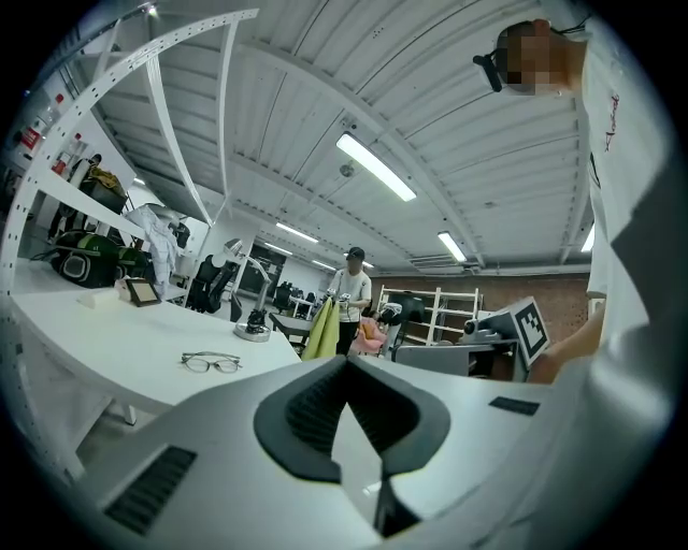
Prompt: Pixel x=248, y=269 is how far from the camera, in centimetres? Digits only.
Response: 524.9

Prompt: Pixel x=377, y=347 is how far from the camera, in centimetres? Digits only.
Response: 295.8

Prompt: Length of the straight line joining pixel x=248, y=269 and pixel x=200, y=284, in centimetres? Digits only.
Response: 330.7

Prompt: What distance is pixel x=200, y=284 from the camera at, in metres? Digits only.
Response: 2.116

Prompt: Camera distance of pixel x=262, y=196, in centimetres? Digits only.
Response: 349.7

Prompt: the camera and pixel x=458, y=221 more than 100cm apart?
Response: yes

